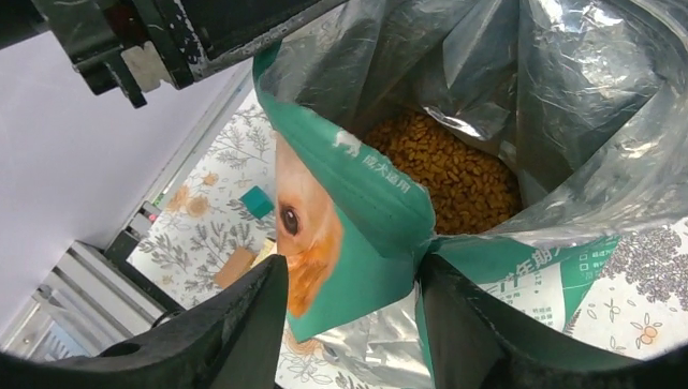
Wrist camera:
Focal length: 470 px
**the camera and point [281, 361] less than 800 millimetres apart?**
Yes

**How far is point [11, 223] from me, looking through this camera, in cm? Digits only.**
55.3

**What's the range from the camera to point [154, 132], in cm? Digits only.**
65.6

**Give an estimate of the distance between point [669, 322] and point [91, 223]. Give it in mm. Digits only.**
680

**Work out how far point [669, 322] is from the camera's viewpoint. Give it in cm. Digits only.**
39.4

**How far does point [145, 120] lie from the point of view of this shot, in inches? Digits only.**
25.2

